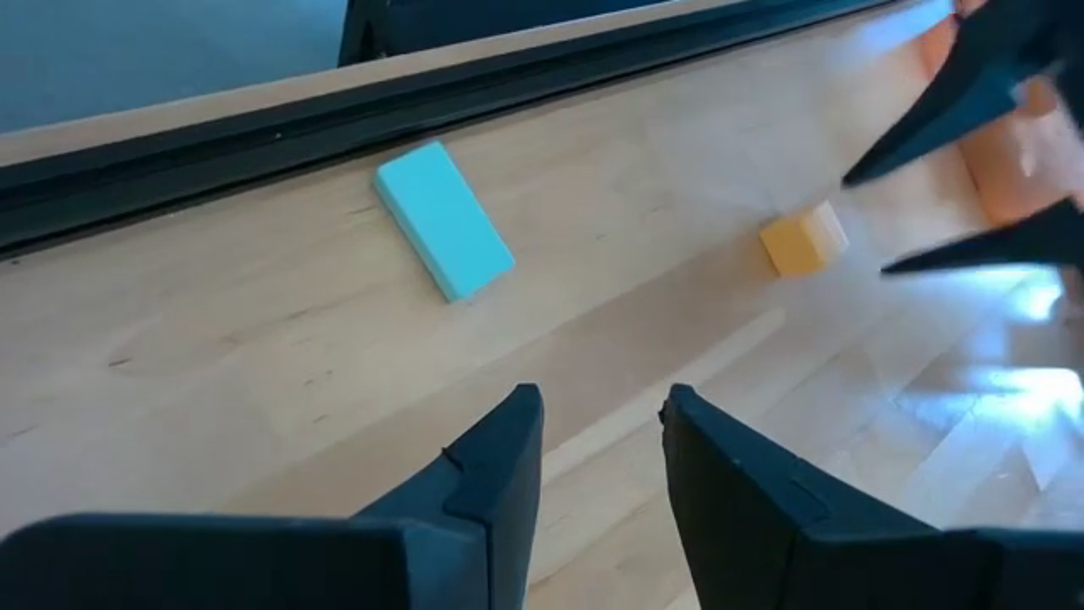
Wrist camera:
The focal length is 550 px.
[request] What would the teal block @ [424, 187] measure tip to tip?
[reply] 6.0 centimetres
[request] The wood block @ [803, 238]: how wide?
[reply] 4.5 centimetres
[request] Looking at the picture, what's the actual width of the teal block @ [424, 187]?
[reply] 3.2 centimetres
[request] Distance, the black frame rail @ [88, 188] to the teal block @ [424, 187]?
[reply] 10.8 centimetres
